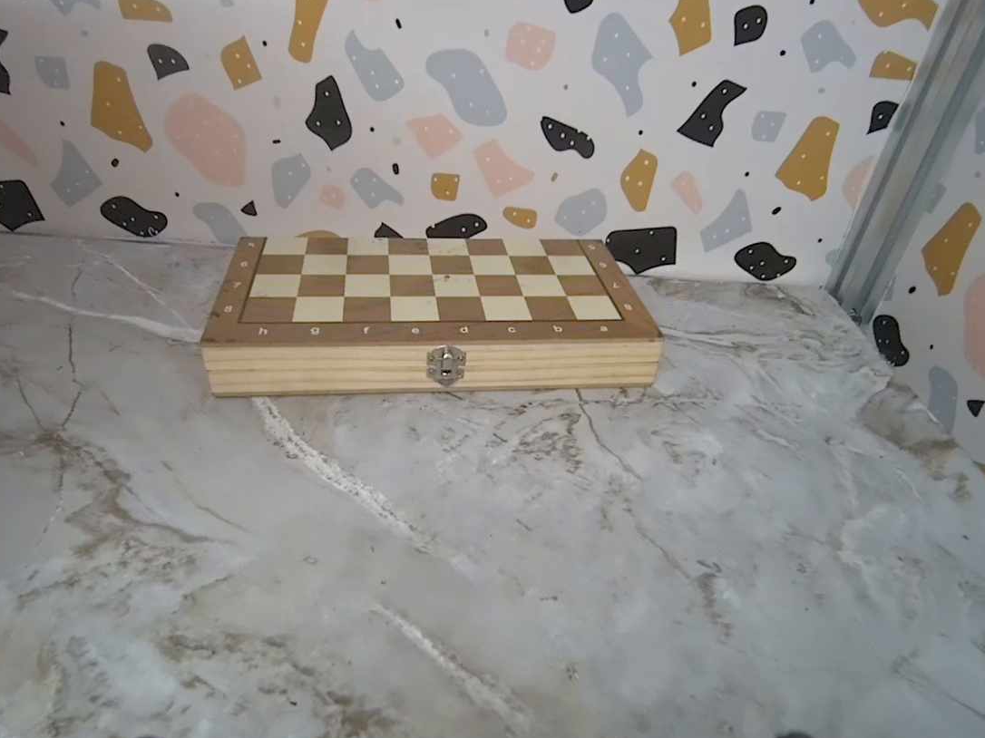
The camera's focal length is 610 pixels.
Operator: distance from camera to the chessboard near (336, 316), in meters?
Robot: Approximately 0.322 m.
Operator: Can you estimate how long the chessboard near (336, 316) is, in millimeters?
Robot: close to 236 mm
